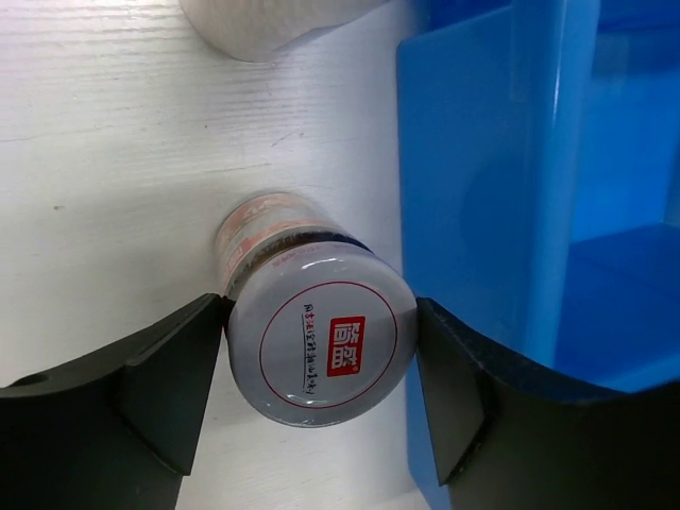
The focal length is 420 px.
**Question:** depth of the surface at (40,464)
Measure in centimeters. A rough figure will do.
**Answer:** 6 centimetres

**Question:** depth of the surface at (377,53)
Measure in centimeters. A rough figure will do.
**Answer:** 20 centimetres

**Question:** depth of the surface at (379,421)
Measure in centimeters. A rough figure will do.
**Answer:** 28 centimetres

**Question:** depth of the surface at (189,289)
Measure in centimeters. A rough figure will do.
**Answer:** 21 centimetres

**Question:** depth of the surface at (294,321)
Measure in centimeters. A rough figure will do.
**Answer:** 12 centimetres

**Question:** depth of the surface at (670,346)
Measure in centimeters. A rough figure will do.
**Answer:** 17 centimetres

